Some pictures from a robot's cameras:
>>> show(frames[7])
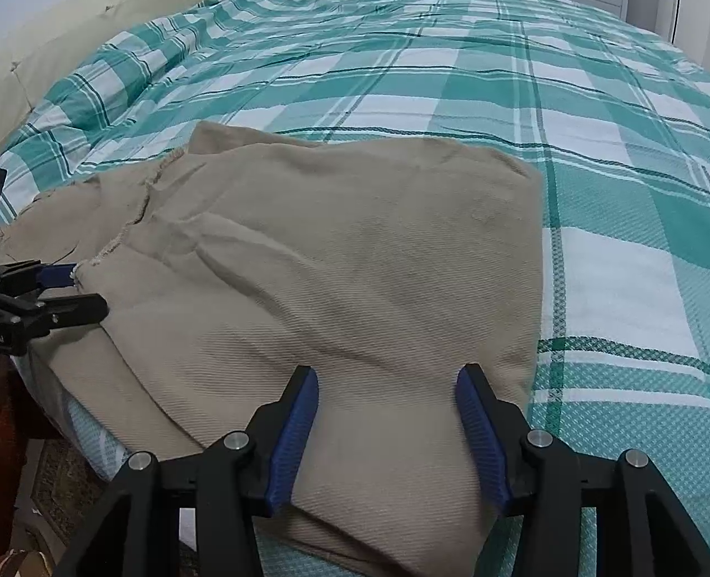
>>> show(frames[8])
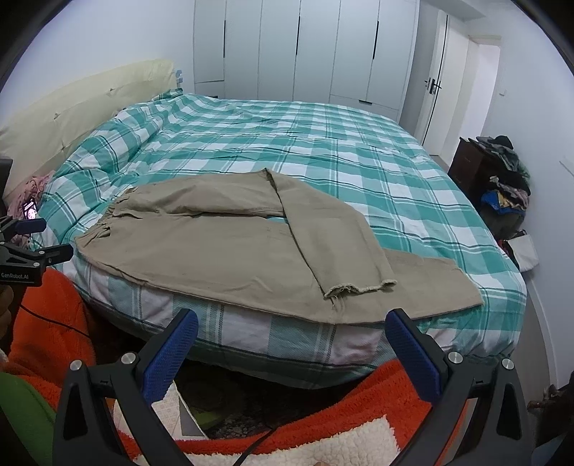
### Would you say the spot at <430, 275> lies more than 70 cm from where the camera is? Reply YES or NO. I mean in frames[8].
NO

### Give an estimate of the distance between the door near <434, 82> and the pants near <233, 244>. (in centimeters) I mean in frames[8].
272.9 cm

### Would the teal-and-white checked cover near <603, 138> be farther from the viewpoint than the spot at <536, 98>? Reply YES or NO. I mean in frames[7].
NO

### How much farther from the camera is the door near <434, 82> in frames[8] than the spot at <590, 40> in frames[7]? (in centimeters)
112.7 cm

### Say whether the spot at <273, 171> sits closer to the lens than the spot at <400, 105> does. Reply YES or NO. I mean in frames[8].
YES

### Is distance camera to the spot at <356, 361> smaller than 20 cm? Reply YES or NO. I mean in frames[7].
YES

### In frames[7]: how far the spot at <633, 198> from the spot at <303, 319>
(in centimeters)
22.6 cm

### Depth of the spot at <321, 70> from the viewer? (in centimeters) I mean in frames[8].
173.9 cm

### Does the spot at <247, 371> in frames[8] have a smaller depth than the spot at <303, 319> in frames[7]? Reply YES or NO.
NO

